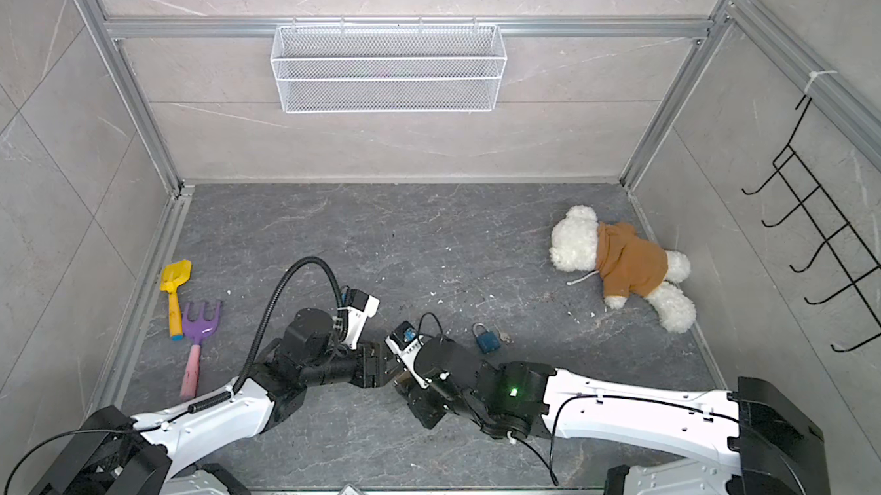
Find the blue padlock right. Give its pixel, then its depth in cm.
(488, 342), 94.5 cm
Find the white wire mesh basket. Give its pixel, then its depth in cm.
(468, 80), 101.3 cm
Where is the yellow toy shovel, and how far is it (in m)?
(176, 274), 1.033 m
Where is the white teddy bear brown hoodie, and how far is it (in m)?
(627, 263), 0.978 m
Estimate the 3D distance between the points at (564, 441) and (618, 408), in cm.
39.6
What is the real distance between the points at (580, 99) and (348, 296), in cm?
72.2
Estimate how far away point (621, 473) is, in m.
0.668
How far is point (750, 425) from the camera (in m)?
0.490
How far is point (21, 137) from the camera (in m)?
0.745
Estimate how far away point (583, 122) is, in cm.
112.9
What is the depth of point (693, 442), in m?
0.450
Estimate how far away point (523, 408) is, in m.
0.545
